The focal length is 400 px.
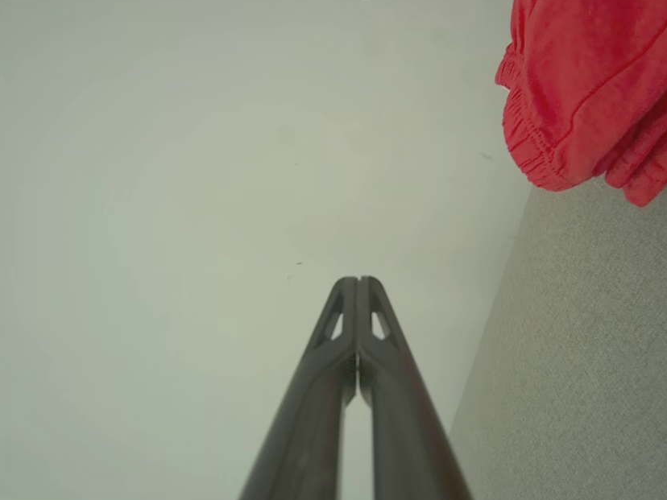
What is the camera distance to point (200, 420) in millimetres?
854

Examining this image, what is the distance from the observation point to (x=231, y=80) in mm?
451

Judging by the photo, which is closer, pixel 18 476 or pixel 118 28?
pixel 118 28

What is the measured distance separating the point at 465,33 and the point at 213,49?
0.270m

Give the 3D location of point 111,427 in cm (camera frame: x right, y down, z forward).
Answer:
(-48.5, 39.2, 89.9)

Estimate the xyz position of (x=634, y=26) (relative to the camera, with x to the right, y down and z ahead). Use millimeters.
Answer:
(101, -75, 119)

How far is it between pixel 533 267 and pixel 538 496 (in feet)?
0.578

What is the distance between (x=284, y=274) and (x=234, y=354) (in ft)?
0.706

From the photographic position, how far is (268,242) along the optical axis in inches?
22.83

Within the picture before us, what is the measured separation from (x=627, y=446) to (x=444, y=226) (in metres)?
0.372

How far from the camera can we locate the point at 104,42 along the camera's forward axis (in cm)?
43.9

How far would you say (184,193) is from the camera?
0.544 metres

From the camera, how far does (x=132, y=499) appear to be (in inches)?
42.48

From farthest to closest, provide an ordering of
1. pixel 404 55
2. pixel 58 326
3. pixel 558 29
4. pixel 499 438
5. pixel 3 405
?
pixel 3 405 > pixel 58 326 > pixel 404 55 > pixel 499 438 > pixel 558 29

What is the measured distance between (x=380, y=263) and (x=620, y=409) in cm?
40.2

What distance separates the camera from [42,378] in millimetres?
811

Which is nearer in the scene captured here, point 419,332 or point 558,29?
point 558,29

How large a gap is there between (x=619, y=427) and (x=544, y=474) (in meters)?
0.099

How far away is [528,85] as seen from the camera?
0.162 metres

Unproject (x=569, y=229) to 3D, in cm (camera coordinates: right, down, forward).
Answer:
(16.8, -1.5, 26.6)

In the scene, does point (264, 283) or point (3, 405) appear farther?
point (3, 405)

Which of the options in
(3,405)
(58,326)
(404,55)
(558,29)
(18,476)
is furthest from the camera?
(18,476)

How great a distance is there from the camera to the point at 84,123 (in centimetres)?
49.6
